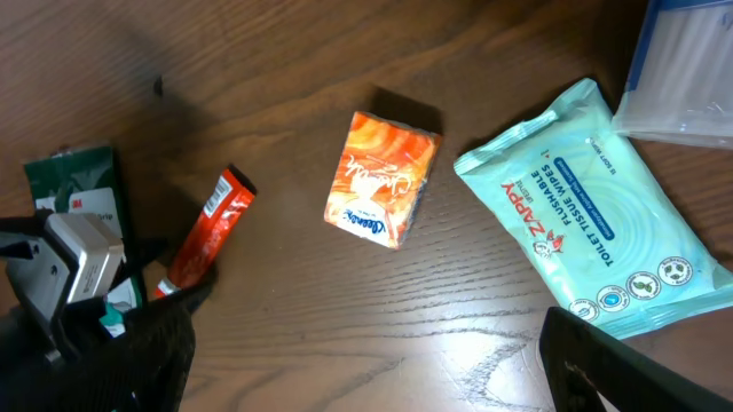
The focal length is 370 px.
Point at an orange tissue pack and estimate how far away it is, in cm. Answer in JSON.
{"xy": [380, 181], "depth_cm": 22.1}
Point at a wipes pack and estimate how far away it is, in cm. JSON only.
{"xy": [596, 230], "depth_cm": 19.0}
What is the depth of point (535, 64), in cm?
20.8
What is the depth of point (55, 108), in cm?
36.9
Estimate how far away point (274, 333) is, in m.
0.311
